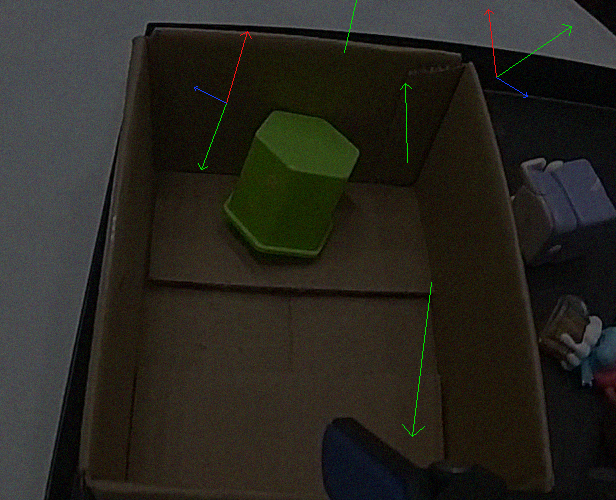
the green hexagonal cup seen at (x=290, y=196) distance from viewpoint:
30.5 cm
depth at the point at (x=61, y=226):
35.1 cm
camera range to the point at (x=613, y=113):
43.3 cm
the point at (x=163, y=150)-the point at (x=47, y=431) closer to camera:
the point at (x=47, y=431)
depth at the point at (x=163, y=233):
33.6 cm
